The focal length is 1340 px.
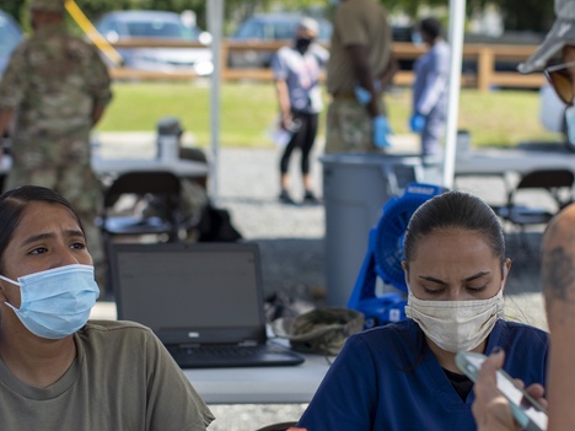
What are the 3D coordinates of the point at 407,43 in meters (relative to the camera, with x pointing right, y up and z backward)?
(2.36, 3.39, -26.60)

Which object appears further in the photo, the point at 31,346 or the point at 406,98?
the point at 406,98

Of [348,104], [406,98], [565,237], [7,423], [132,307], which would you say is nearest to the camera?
[565,237]

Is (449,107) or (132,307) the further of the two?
(449,107)

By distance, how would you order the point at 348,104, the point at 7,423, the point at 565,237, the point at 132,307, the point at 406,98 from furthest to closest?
the point at 406,98 → the point at 348,104 → the point at 132,307 → the point at 7,423 → the point at 565,237

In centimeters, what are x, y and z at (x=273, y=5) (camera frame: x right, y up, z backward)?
(-40, 591, -3802)

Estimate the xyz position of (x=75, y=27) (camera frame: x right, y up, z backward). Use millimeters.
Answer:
(-4640, 4110, -29549)

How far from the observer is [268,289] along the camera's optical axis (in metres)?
8.82

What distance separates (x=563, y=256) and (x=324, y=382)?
4.14 ft

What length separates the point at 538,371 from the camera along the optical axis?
9.07ft

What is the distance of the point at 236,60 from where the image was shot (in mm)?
27700

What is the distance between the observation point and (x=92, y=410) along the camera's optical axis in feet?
8.61

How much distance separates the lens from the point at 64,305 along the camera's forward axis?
101 inches

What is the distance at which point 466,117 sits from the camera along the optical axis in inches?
895

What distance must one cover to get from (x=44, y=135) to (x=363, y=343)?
555 cm

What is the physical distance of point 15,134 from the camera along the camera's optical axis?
808cm

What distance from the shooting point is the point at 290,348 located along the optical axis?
4.19 meters

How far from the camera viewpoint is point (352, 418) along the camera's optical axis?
266 centimetres

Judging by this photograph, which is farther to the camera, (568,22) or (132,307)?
(132,307)

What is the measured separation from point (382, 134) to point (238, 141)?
35.7 ft

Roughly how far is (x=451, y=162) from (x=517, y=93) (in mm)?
20225

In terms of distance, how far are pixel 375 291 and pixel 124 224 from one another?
5.06 meters

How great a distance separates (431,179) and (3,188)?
2804 millimetres
